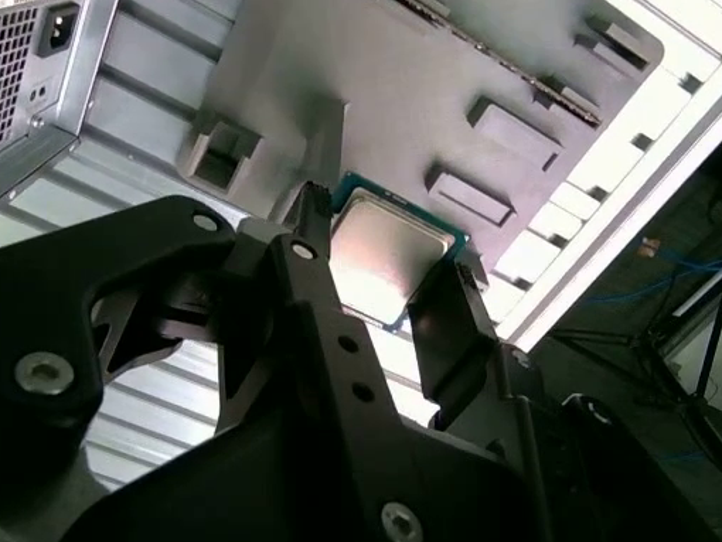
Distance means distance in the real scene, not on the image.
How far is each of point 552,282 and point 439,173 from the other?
5.07 inches

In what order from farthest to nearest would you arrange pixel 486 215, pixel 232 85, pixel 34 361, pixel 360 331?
1. pixel 486 215
2. pixel 232 85
3. pixel 360 331
4. pixel 34 361

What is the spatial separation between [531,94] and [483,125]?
34 millimetres

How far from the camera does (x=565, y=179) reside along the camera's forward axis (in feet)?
1.176

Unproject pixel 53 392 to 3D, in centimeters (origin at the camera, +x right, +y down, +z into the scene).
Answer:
(-3.5, 1.4, 6.1)

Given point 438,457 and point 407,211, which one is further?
point 407,211

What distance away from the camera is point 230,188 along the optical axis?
31.6 cm

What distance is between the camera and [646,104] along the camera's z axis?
34.2cm

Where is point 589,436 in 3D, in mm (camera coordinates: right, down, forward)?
(45, 33, 111)

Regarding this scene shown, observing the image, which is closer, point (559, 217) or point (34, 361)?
point (34, 361)

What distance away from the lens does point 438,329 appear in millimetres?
144

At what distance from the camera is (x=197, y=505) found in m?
0.061

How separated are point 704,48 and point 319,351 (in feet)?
1.132

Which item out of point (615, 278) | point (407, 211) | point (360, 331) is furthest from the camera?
point (615, 278)

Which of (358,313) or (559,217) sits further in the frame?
(559,217)

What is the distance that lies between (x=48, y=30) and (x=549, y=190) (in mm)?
294

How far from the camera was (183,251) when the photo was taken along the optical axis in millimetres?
97

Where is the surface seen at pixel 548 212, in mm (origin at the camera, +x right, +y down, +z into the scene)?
(125, -38, 379)

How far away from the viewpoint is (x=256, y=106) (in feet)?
1.088

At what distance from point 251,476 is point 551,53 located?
0.316 meters

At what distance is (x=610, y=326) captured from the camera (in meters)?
1.488

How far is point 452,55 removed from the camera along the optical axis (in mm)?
319

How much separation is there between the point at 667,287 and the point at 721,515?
1034mm
